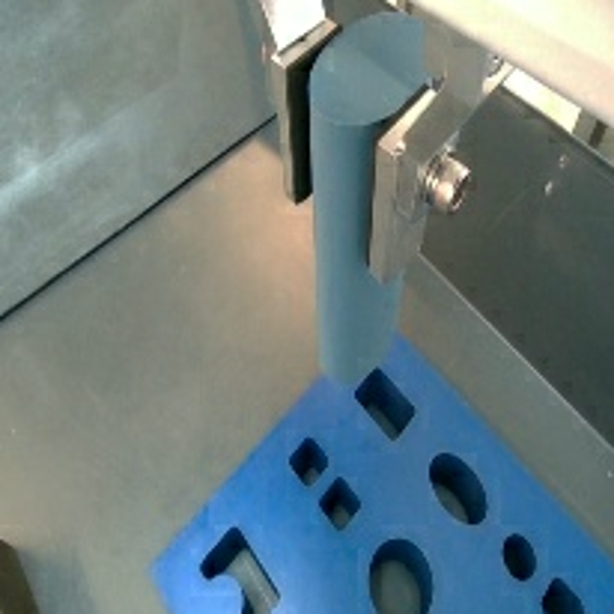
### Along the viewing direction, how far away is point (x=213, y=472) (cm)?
about 39 centimeters

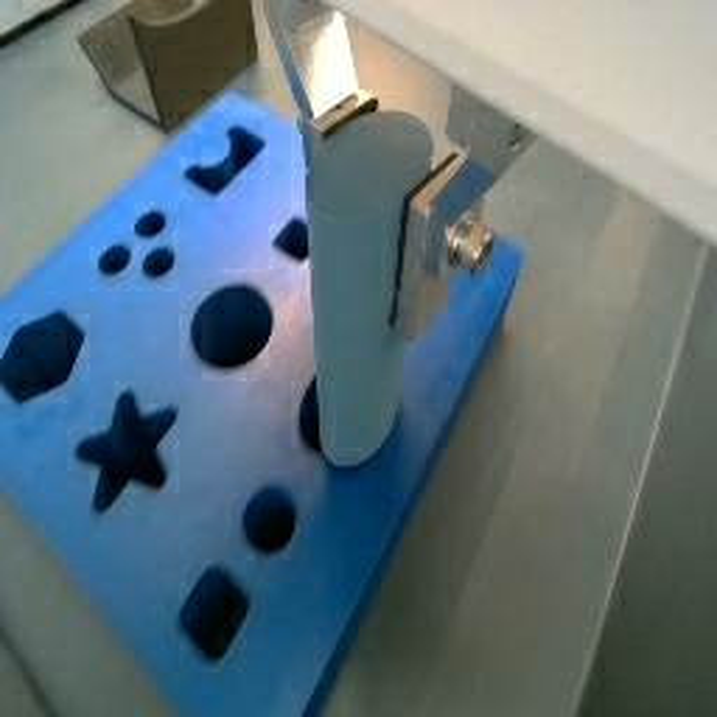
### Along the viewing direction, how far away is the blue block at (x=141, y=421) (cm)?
about 21 centimeters

